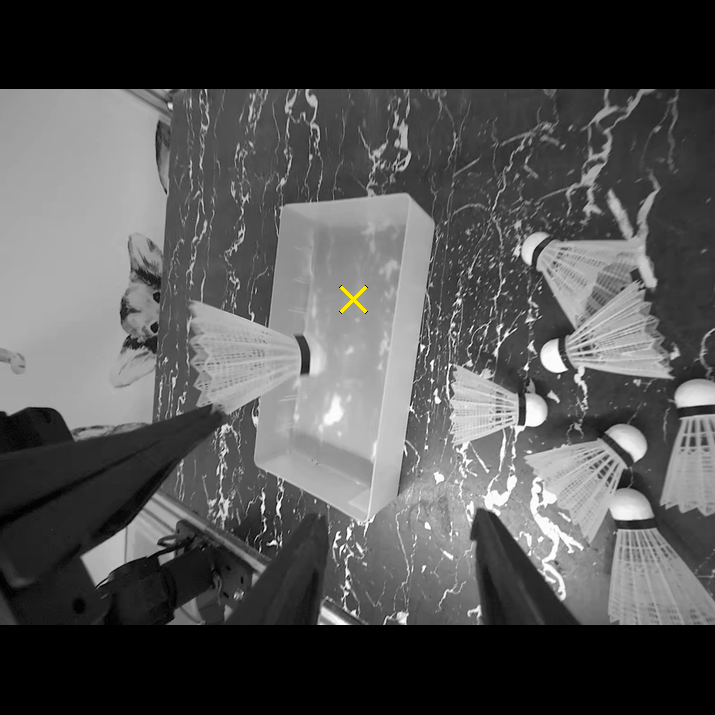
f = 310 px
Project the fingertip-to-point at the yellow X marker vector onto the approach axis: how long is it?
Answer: 0.302 metres or so.
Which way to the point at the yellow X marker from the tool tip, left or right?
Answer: Left, no doubt.
